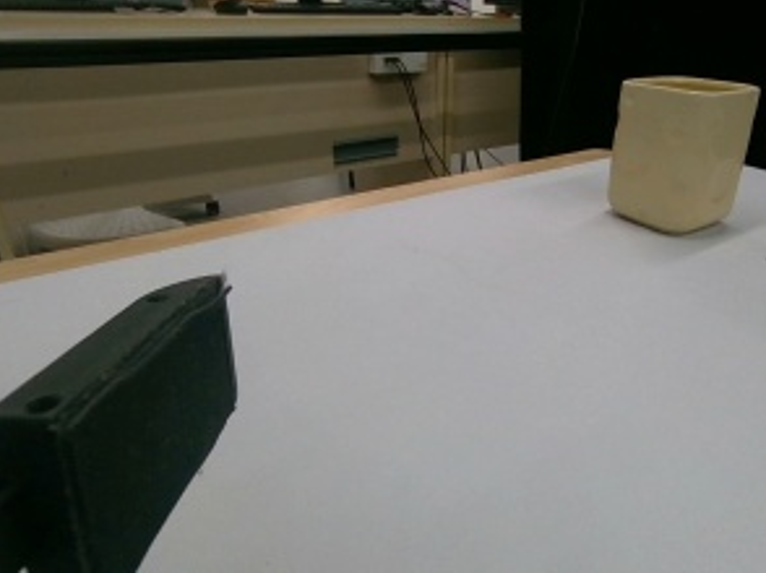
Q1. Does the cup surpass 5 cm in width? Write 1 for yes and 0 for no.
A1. 1

